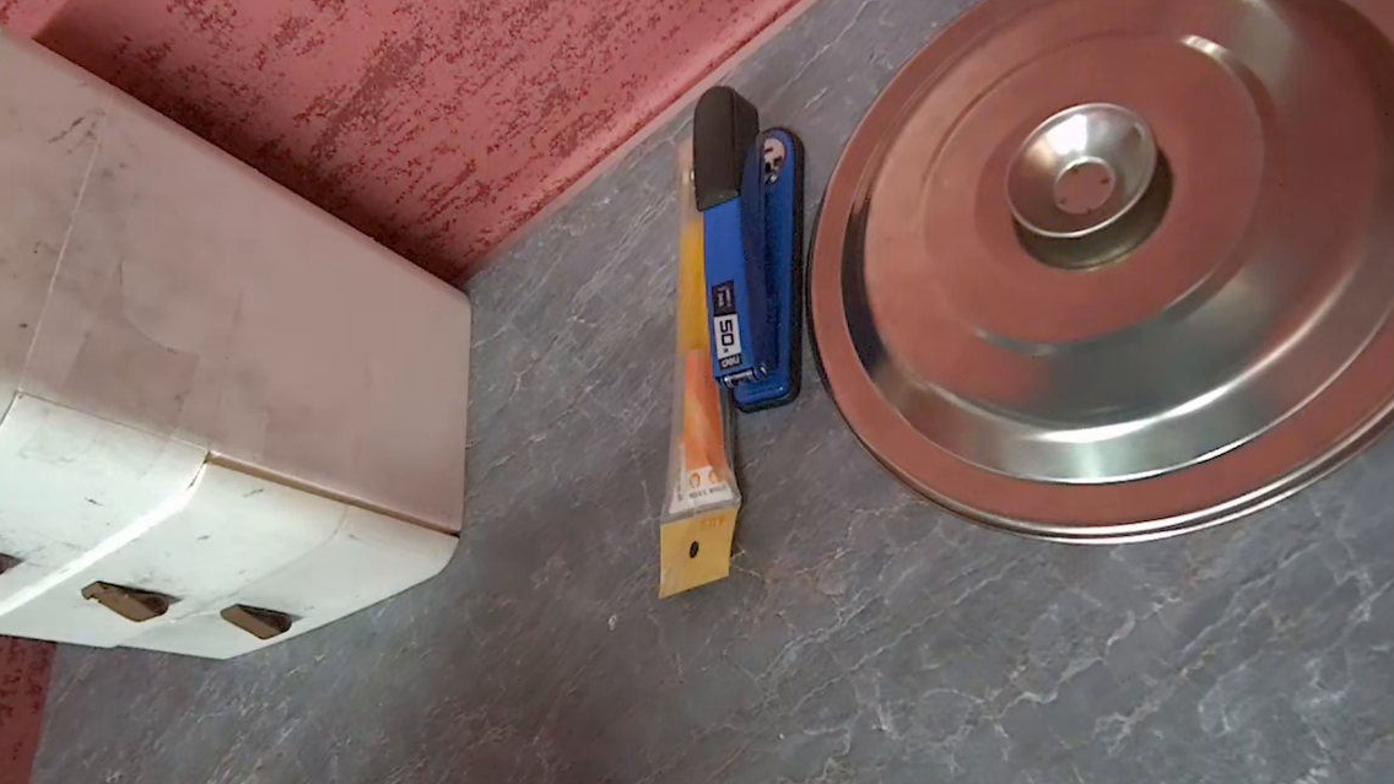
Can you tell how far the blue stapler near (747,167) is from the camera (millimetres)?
Maybe 411 mm.

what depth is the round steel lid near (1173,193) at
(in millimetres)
Around 318 mm.

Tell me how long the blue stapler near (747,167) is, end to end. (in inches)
Best guess, 5.8 in.

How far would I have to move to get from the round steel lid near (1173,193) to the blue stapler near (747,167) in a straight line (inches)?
Roughly 7.5 in.

